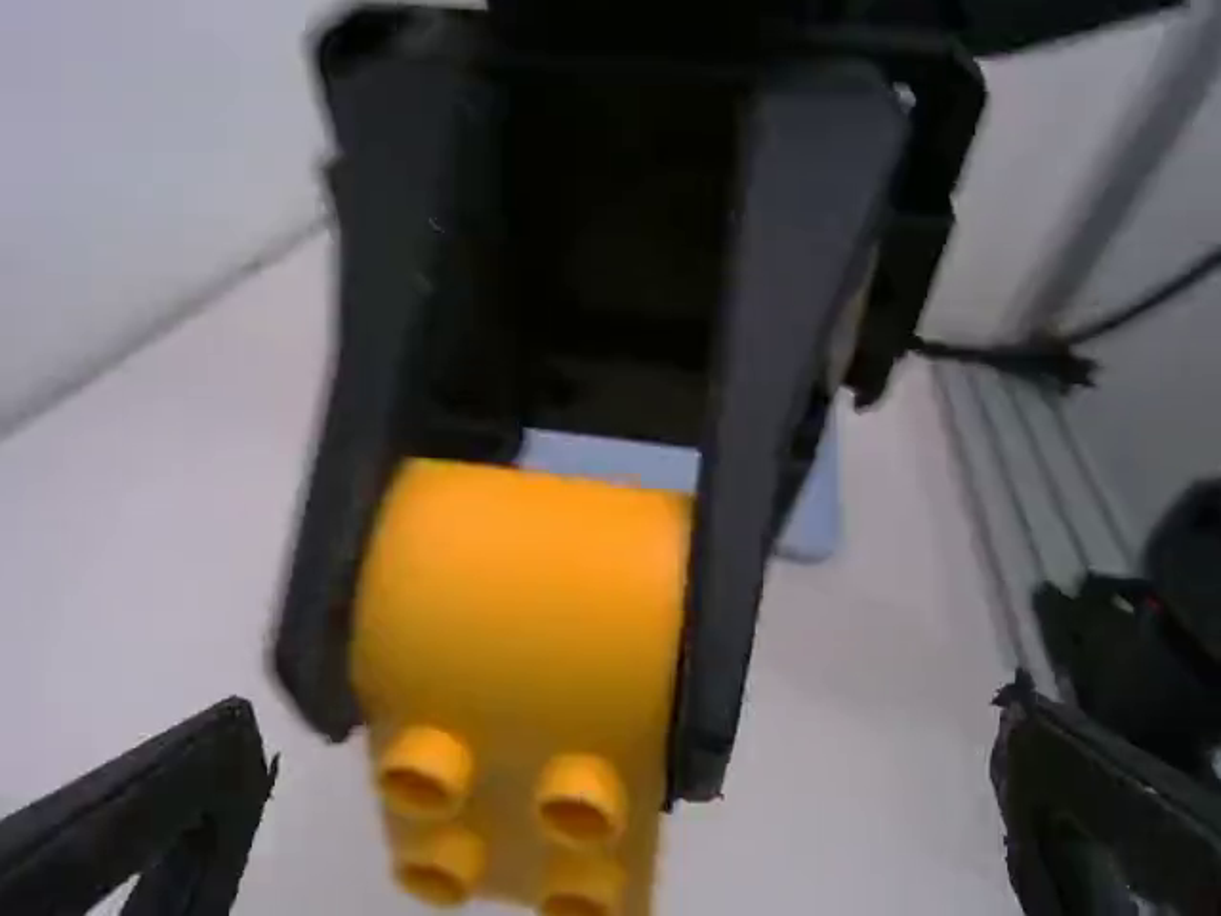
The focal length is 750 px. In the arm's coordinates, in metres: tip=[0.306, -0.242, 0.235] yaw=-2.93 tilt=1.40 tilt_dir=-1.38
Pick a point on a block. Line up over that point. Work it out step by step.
Block: pixel (519, 609)
Going straight down, the gripper lands at: (630, 735)
Offset right in the image: about -0.016 m
Offset up in the image: about -0.006 m (measured in the arm's xy plane; from this camera angle, the point appears above the landing spot)
Image right, in the arm's axes = (cos(yaw), sin(yaw)) = (cos(-2.93), sin(-2.93)) = (-0.978, -0.210)
Image up, in the arm's axes = (-sin(yaw), cos(yaw)) = (0.210, -0.978)
Move = offset right * image right + offset up * image up = -0.016 * (-0.978, -0.210) + (-0.006) * (0.210, -0.978) = (0.014, 0.009) m
Goal = tip + move = (0.306, -0.242) + (0.014, 0.009) = (0.320, -0.233) m
Distance to move = sqrt(0.014^2 + 0.009^2) = 0.017 m
Lined up already (within 0.02 m)? 0.017 < 0.02, so yes
